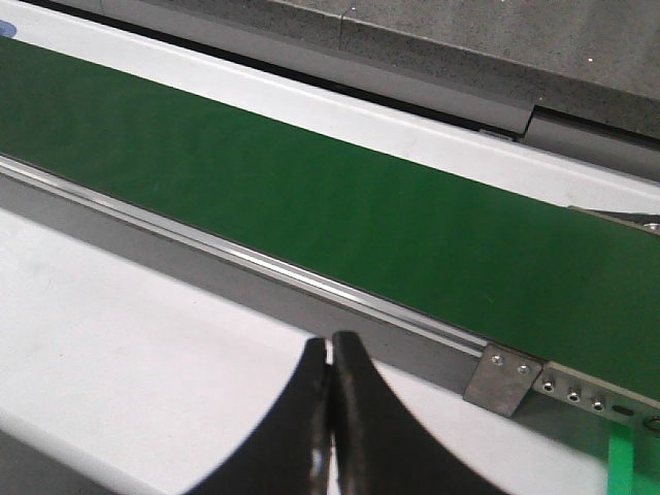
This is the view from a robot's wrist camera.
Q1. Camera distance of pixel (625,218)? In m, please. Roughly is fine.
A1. Approximately 0.37m.

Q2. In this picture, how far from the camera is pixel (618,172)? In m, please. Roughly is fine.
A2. Approximately 0.50m.

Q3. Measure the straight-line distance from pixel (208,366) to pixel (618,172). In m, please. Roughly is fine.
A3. Approximately 0.42m.

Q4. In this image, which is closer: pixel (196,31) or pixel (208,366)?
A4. Pixel (208,366).

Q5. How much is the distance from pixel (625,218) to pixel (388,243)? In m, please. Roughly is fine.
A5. Approximately 0.18m.

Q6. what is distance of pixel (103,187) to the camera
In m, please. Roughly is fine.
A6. Approximately 0.37m.

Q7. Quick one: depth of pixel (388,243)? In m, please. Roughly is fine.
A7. Approximately 0.34m.

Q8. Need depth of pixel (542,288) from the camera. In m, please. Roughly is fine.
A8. Approximately 0.32m.

